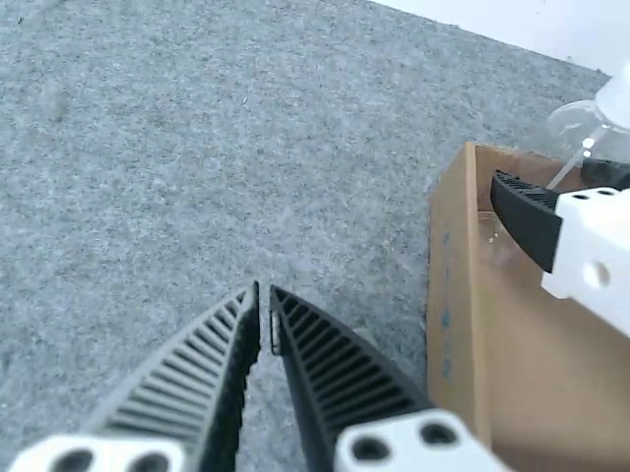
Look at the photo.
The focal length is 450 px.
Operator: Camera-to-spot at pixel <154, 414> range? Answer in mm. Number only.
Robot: 84
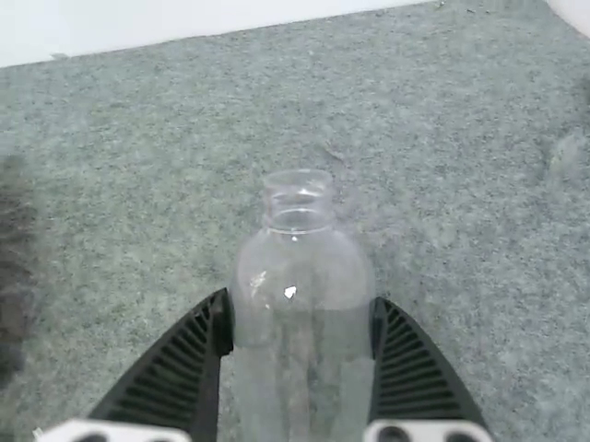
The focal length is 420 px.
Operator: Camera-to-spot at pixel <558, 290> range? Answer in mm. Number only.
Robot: 214
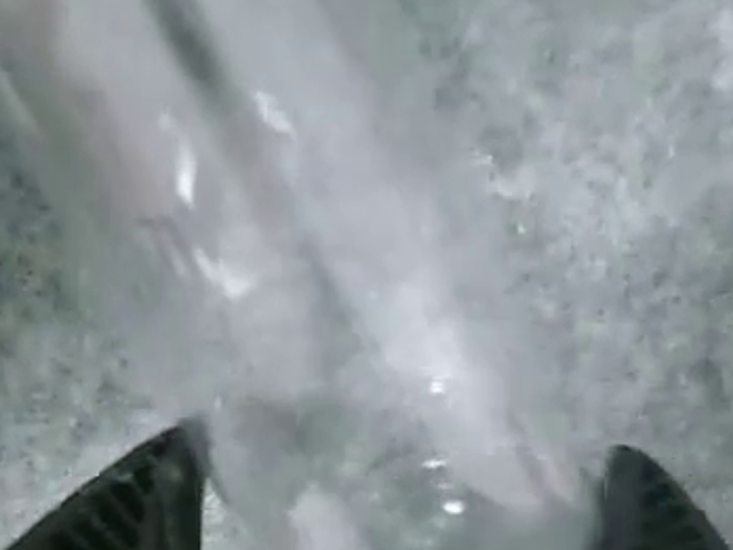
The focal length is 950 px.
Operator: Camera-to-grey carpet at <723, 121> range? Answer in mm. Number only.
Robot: 131
